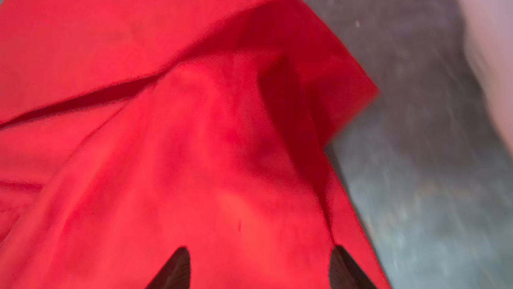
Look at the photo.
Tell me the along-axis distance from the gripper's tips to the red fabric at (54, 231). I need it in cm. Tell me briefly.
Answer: 7.4 centimeters or so.
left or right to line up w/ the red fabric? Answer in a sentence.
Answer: It's left for the red fabric.
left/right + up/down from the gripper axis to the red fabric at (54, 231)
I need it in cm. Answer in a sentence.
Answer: It's 15.6 centimeters to the left and 6.7 centimeters down in the gripper's frame.
